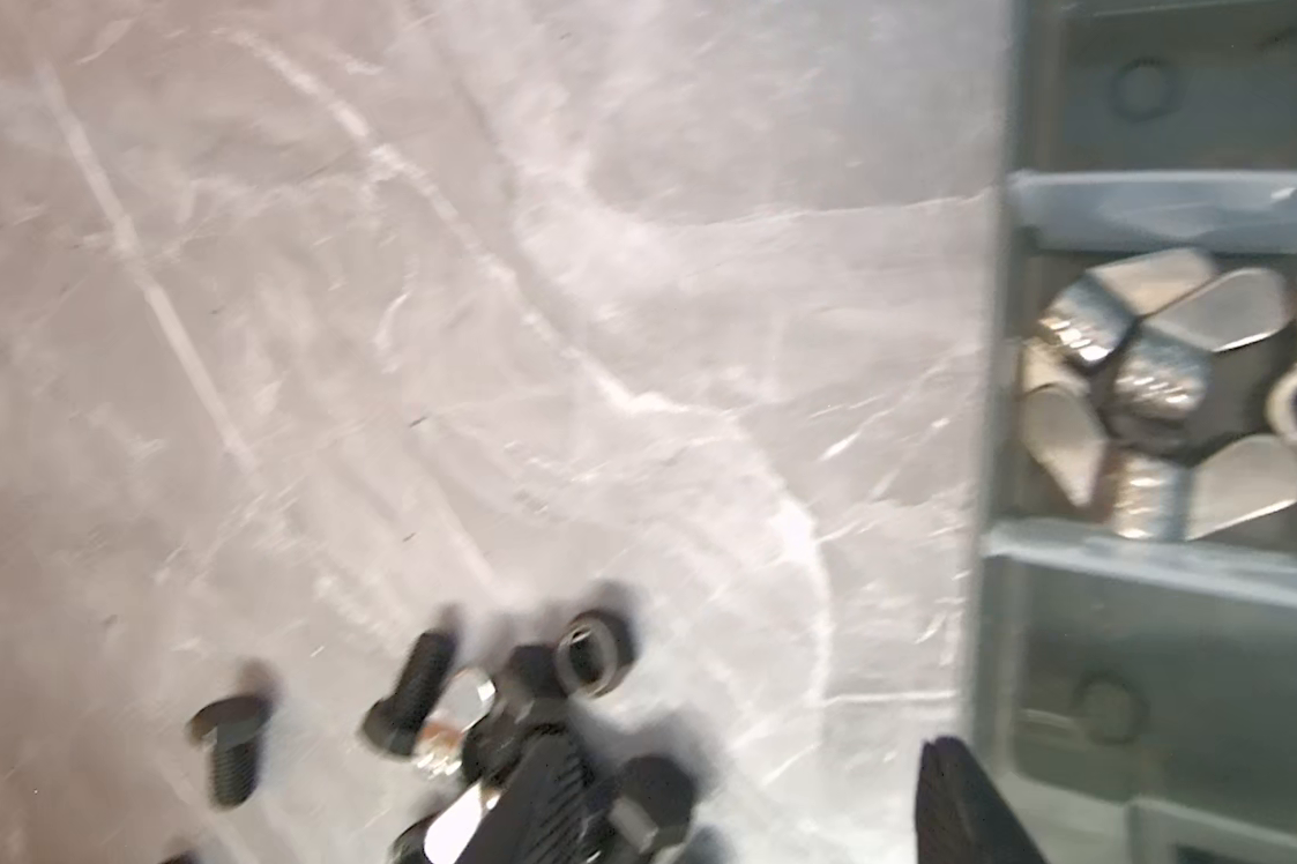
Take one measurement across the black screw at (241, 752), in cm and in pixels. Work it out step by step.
Actual span ≈ 3.5 cm
Endpoints: (222, 699), (254, 789)
Apparent span = √((254 − 222)² + (789 − 699)²) = 96 px
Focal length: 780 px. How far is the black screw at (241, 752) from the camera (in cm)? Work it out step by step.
Depth = focal length × actual span ÷ apparent span = 780 × 3.5 ÷ 96 = 28.4 cm
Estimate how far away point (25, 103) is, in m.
0.43
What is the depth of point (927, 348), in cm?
21.2
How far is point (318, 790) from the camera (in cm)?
28.5
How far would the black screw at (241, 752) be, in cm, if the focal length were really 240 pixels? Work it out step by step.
Depth = focal length × actual span ÷ apparent span = 240 × 3.5 ÷ 96 = 8.8 cm
